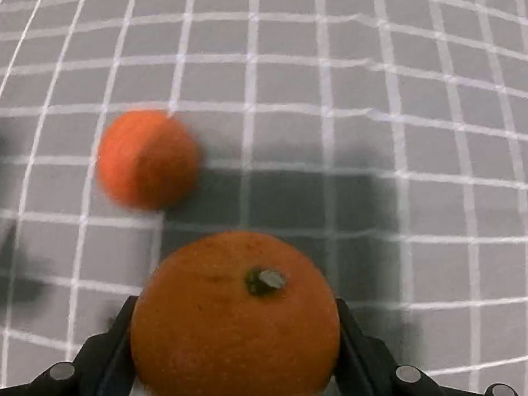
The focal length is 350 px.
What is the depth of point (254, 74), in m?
0.18
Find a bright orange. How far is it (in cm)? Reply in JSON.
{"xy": [238, 352], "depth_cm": 7.2}
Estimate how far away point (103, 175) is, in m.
0.13
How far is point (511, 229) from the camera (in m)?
0.14
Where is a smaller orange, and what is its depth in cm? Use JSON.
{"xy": [148, 157], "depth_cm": 13.1}
